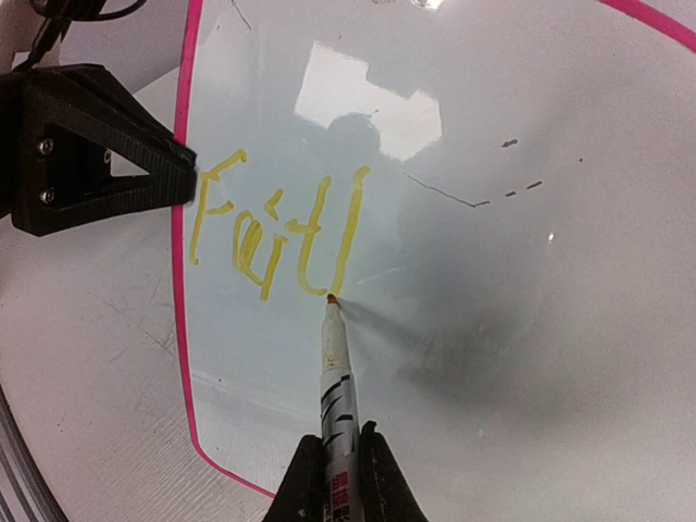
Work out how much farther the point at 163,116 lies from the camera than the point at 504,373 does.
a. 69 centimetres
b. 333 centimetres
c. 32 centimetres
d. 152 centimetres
c
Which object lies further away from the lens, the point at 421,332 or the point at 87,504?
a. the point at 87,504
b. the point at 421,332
a
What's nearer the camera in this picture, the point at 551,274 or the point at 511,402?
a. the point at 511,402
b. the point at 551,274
b
